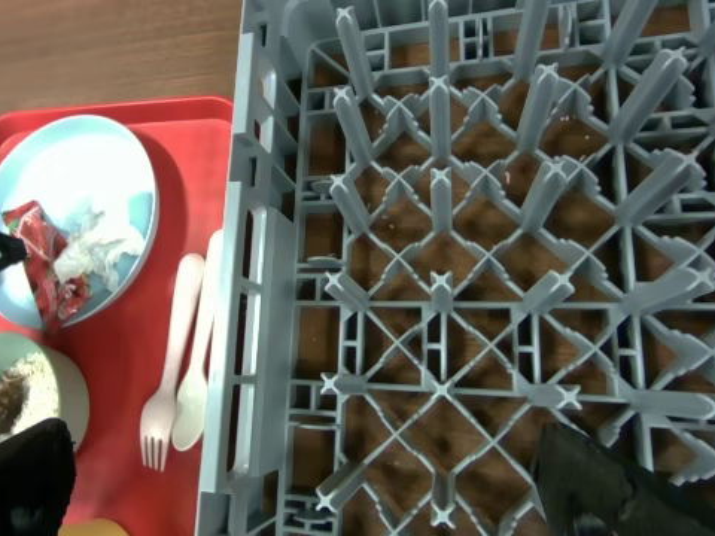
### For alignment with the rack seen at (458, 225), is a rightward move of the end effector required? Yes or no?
yes

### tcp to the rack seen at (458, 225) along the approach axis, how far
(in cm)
Close to 22.5cm.

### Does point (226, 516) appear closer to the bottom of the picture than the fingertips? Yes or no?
Yes.

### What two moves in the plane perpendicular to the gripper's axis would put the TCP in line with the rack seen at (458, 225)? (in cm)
Shift 9.9cm right and 3.5cm down.

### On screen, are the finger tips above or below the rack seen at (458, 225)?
In the 2D image, the finger tips are below the rack seen at (458, 225).

